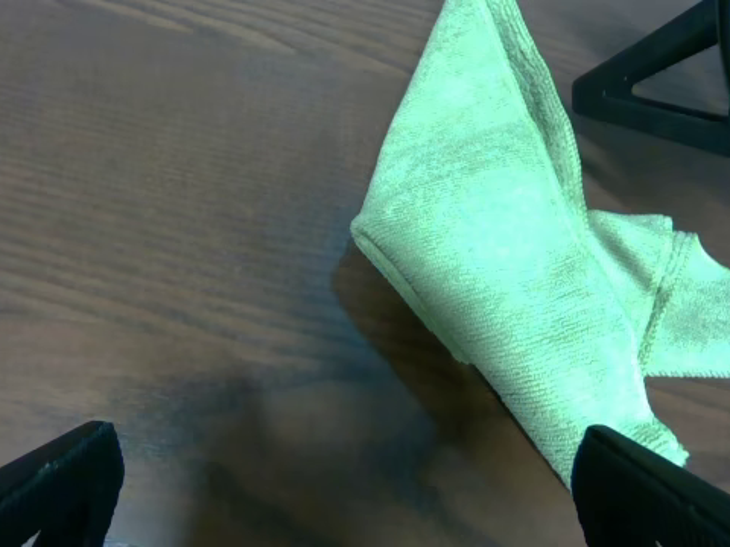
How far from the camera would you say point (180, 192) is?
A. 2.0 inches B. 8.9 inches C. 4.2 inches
B
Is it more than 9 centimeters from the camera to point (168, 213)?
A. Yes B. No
A
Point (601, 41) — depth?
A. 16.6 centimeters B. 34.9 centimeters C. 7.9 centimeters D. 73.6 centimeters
B
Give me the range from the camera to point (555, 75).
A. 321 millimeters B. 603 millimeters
A
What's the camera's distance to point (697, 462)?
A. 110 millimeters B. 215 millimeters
B
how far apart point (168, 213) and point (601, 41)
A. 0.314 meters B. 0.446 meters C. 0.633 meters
A
